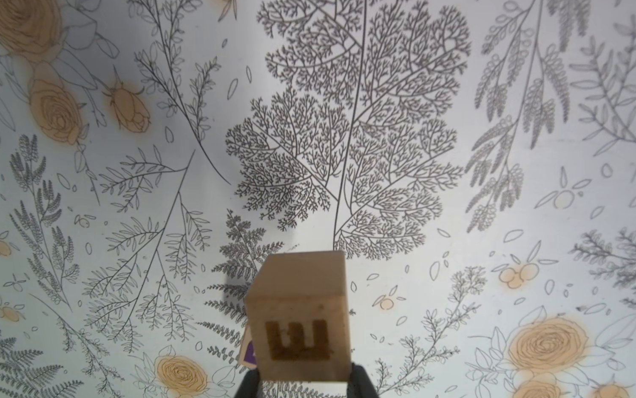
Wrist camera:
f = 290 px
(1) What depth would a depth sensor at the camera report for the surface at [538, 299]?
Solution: Approximately 0.151m.
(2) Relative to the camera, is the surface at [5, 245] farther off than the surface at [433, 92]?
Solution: yes
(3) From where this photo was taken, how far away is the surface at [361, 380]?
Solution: 0.084m or so.
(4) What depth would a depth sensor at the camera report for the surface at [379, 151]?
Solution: 0.132m, roughly.
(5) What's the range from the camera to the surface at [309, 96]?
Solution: 0.126m or so.
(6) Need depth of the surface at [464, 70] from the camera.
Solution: It's about 0.119m away.
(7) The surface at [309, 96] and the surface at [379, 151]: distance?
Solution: Close to 0.038m.
